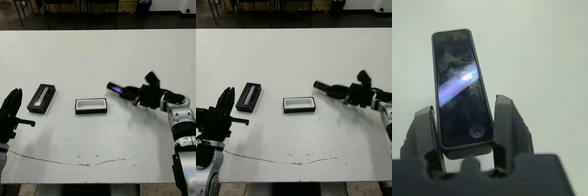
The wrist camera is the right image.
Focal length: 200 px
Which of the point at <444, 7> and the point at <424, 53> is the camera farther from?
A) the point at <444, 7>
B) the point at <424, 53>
A
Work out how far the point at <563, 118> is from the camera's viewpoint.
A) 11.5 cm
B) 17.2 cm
B
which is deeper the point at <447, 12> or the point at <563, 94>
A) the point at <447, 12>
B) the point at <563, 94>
A
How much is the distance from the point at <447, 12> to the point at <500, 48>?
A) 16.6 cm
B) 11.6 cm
B
